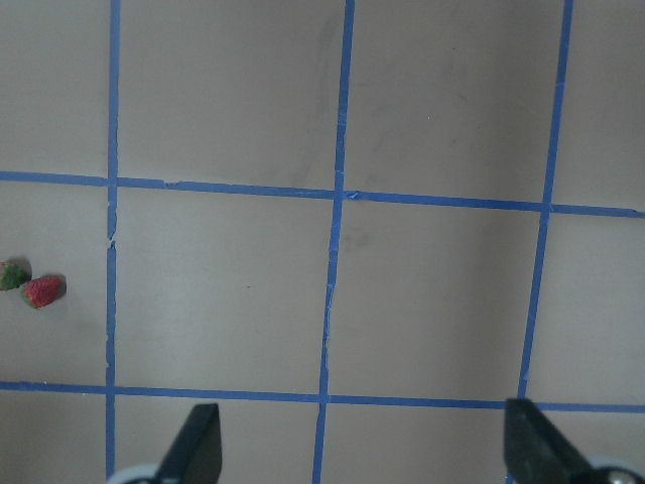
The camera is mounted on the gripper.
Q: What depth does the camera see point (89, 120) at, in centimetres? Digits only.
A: 49.2
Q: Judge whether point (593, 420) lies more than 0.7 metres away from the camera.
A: No
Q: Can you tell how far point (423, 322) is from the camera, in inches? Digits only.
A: 21.3
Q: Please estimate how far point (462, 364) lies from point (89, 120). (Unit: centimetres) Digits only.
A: 49.5
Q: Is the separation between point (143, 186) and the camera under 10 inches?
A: No
